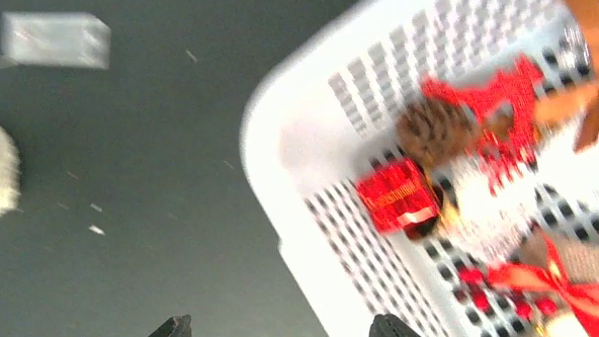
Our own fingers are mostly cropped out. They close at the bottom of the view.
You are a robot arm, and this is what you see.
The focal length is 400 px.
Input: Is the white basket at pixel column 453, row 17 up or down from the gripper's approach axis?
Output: Up.
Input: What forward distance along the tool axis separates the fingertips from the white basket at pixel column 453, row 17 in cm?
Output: 11.5 centimeters.
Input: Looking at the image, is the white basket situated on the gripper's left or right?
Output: Right.
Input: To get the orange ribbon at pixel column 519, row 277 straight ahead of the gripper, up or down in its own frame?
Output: Down.
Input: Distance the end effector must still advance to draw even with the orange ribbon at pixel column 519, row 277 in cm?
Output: 10.4 centimeters.
